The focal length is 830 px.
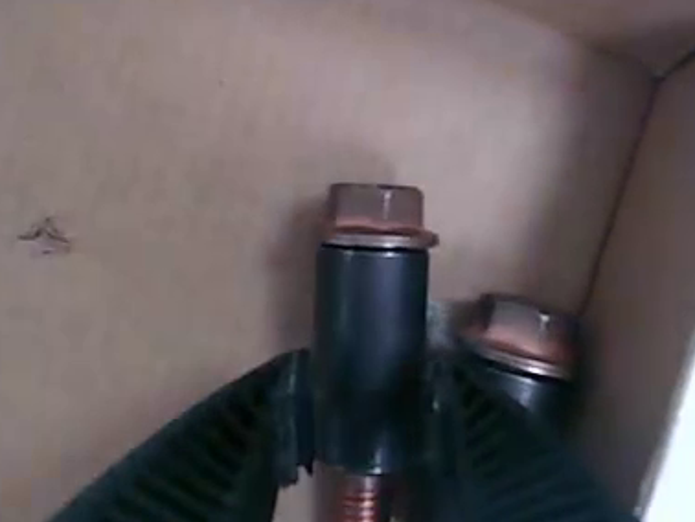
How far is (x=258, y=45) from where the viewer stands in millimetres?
143

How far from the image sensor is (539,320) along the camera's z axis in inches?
5.27

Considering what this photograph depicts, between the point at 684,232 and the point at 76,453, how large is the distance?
0.107 meters

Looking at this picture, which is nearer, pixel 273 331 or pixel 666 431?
pixel 666 431

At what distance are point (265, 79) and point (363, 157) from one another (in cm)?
2.1

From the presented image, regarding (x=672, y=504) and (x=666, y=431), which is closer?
(x=666, y=431)

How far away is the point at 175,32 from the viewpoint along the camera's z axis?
143 mm

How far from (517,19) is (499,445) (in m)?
0.075

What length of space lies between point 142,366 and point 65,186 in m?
0.034

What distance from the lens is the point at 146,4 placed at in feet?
0.469

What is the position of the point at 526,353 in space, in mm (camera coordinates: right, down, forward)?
(29, 15, 132)

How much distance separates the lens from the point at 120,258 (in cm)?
14.5

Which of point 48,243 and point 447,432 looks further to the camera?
point 48,243

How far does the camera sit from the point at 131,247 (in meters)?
0.145

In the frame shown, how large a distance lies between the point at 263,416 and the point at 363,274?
0.97 inches

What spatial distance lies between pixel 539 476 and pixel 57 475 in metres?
0.089

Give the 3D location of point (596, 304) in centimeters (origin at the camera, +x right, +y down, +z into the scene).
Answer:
(4.2, 0.7, 13.9)

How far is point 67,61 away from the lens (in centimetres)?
14.4

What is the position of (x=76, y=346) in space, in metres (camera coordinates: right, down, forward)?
(-0.047, 0.015, 0.146)

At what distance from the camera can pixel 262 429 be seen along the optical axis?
0.111 m

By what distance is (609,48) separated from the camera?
0.463ft
